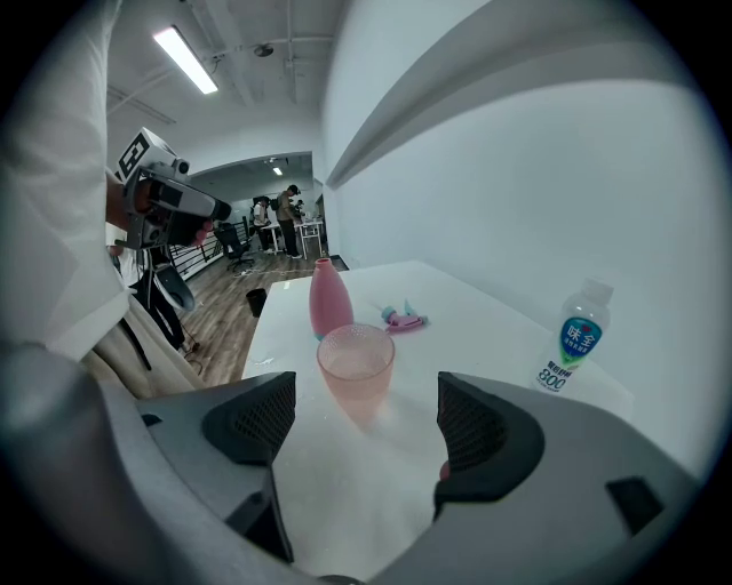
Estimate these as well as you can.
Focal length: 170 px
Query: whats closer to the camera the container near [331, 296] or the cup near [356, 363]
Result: the cup
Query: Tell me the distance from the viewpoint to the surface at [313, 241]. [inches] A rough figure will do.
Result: 169 in
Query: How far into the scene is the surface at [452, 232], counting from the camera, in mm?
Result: 579 mm
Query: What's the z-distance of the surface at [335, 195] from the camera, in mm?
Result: 2887 mm
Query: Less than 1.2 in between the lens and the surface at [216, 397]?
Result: no
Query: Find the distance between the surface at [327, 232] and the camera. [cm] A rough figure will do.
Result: 340 cm
